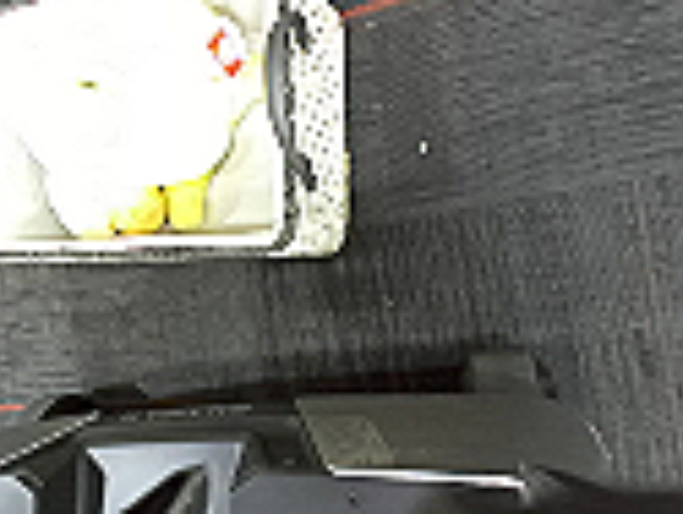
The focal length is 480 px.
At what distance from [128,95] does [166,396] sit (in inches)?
16.66

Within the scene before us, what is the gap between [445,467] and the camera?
0.995 ft

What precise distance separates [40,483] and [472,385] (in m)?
0.393

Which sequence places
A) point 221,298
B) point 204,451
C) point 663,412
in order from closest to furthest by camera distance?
point 204,451
point 663,412
point 221,298

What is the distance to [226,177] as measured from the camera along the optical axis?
60.0 centimetres

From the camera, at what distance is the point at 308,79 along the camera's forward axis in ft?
1.532

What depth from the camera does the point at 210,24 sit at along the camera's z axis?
45.6 cm

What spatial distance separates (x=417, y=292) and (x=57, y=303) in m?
0.546

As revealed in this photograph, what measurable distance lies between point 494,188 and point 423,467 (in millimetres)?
324

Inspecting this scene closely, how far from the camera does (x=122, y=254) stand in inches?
18.51

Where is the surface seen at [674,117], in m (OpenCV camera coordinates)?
(0.310, -0.131, 0.480)

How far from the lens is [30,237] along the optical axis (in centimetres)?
54.8

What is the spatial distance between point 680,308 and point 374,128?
355mm

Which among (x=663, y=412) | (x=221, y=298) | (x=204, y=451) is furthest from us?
(x=221, y=298)

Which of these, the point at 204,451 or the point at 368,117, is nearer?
the point at 204,451

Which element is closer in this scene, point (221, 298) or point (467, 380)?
point (467, 380)

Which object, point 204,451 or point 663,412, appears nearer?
point 204,451

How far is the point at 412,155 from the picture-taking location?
1.822 ft

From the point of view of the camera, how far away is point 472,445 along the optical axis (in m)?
0.327

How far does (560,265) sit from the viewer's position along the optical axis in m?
0.513

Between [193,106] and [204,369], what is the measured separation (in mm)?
346

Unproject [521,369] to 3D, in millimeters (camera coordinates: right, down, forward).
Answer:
(159, 100, 441)

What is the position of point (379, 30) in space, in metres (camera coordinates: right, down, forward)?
(0.043, -0.263, 0.561)
